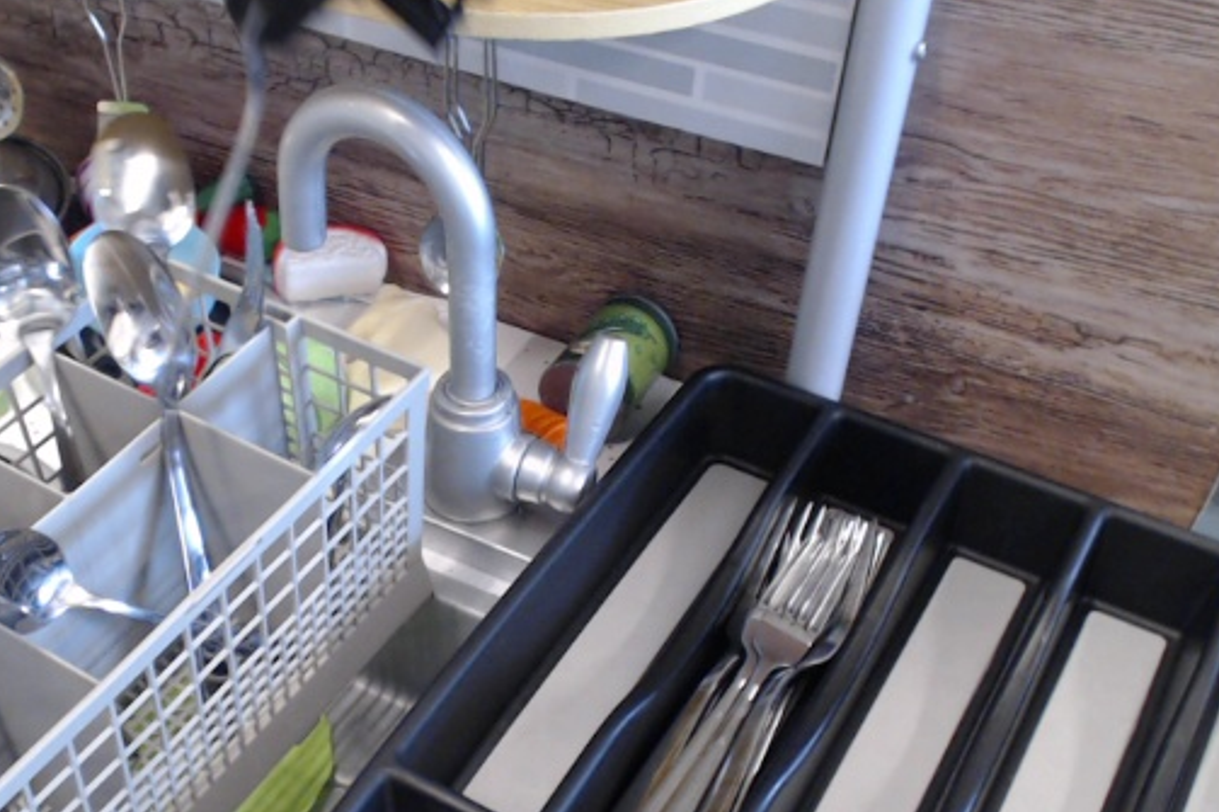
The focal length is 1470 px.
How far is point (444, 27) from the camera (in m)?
0.42
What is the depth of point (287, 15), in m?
0.44
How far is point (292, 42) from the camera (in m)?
0.45
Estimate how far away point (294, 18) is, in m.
0.44
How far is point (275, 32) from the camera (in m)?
0.45
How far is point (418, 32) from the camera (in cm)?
42.9
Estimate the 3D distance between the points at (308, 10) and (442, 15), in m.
0.04
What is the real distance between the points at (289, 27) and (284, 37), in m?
0.005
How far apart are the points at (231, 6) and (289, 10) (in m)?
0.02
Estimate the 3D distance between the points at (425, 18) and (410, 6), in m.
0.005
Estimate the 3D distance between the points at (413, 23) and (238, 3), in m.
0.06
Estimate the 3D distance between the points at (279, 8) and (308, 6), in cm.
1.2
